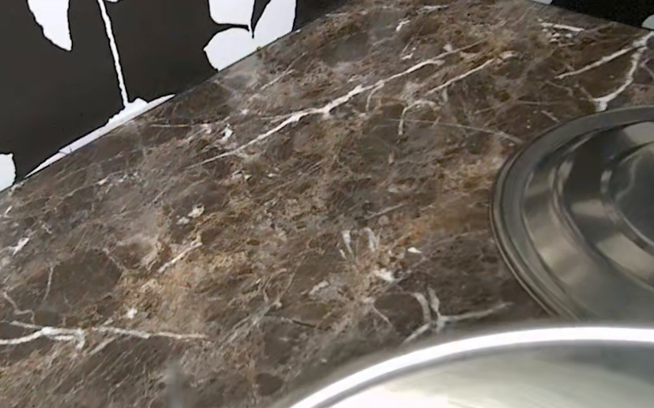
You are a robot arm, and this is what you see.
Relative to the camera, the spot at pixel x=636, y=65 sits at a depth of 56.6 centimeters.
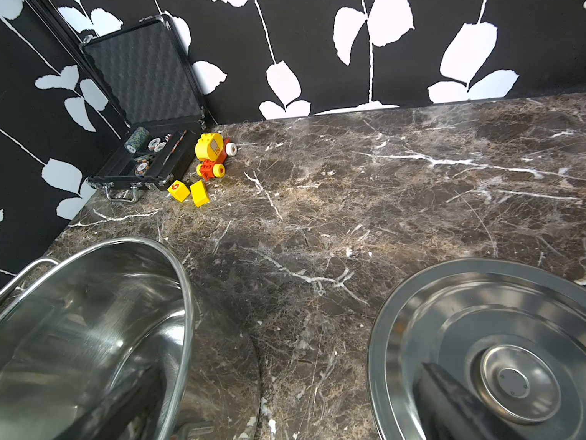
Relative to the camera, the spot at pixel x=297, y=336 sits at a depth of 32.4 centimeters.
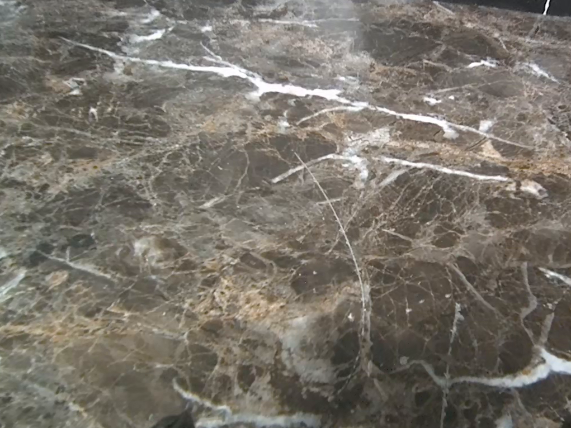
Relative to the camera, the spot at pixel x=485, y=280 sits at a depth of 17.4 centimeters.
